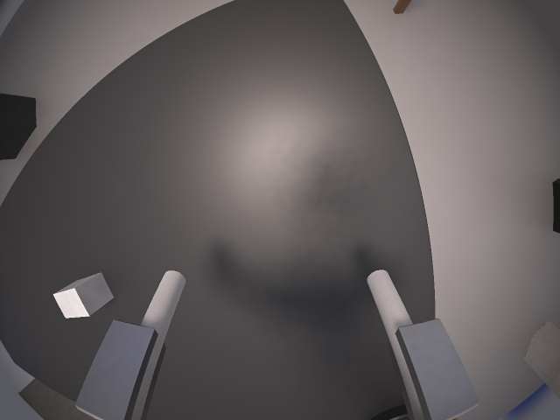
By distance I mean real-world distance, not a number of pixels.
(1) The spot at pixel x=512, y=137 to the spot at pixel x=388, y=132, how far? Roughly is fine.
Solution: About 157 cm
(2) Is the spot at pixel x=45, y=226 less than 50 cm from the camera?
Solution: Yes
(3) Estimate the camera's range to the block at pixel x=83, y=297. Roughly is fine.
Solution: About 16 cm
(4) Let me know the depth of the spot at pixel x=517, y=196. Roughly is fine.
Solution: About 93 cm
